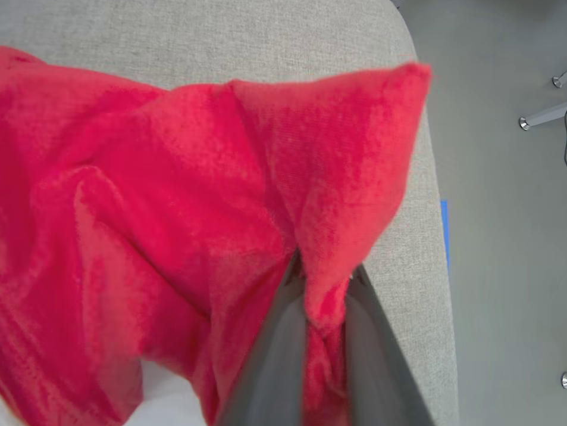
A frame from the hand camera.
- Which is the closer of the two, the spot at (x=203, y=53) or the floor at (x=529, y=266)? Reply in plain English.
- Weighing the spot at (x=203, y=53) against the floor at (x=529, y=266) for camera distance, the nearer is the spot at (x=203, y=53).
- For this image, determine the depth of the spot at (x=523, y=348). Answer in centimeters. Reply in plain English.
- The spot at (x=523, y=348) appears at a camera distance of 76.4 cm.
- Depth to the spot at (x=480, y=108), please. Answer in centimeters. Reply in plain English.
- The photo places the spot at (x=480, y=108) at a depth of 90.7 cm.
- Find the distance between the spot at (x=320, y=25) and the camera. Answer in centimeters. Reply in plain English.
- Along the camera's viewing axis, the spot at (x=320, y=25) is 22.1 cm out.
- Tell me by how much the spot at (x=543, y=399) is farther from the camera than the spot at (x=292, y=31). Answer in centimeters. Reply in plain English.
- The spot at (x=543, y=399) is farther from the camera than the spot at (x=292, y=31) by 54.1 cm.
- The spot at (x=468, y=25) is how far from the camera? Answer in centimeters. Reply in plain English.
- The photo places the spot at (x=468, y=25) at a depth of 97.8 cm.
